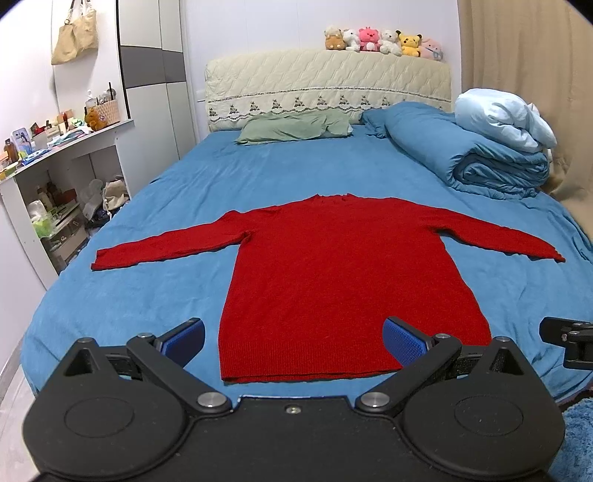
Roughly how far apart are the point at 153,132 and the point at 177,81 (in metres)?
0.565

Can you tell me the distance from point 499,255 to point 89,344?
70.7 cm

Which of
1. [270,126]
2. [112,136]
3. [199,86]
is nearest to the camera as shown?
[112,136]

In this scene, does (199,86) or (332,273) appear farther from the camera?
(199,86)

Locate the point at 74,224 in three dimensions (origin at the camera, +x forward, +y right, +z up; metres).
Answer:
(1.064, -1.118, 0.168)

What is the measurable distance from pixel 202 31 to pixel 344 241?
2127 millimetres

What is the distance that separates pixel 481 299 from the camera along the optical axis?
41.8 cm

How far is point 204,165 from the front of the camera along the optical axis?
3.735 feet

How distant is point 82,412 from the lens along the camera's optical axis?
0.044m

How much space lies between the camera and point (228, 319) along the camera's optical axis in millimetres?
425

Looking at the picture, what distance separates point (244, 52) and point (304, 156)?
4.183ft

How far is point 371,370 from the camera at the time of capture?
0.336 metres

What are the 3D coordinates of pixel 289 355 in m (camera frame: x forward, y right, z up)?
(0.368, -0.007, -0.136)

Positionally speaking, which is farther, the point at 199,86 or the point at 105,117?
the point at 199,86

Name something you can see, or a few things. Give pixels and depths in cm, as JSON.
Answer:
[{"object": "headboard", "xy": [326, 85], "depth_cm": 165.3}, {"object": "green pillow", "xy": [297, 128], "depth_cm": 144.8}, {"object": "rolled blue duvet", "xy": [482, 156], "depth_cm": 72.3}, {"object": "pale blue blanket", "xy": [500, 115], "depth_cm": 65.2}, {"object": "red long-sleeved sweater", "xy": [334, 271], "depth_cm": 51.0}, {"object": "blue bed sheet", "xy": [148, 297], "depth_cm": 48.0}]

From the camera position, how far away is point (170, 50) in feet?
4.564

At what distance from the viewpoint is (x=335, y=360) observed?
0.354 metres

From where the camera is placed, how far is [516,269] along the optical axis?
46.7cm
